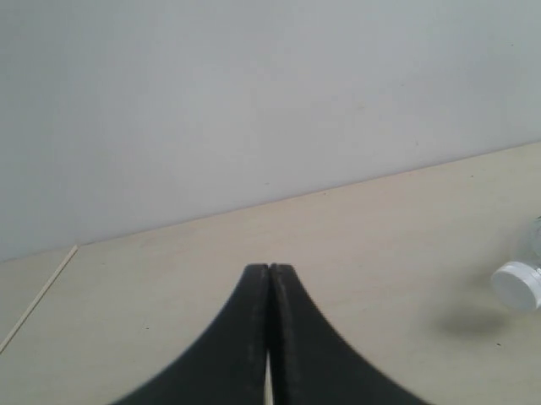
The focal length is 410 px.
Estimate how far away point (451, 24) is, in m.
0.581
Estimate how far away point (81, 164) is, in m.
0.647
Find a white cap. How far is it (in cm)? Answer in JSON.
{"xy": [517, 280], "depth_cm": 30.8}
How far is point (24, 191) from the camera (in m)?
0.664
